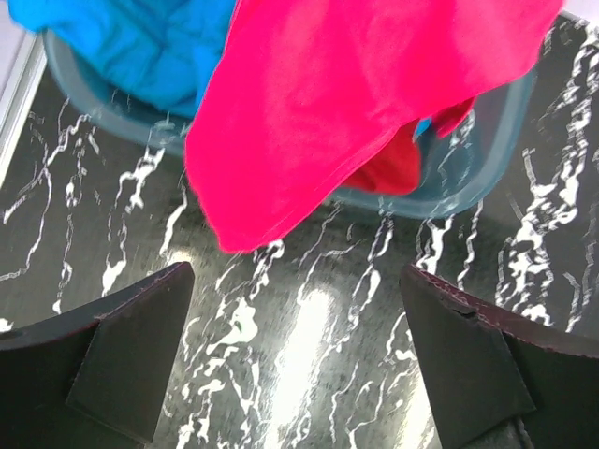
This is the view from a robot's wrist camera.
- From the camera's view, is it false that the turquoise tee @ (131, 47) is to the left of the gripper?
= no
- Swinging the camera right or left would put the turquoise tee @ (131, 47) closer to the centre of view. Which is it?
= left
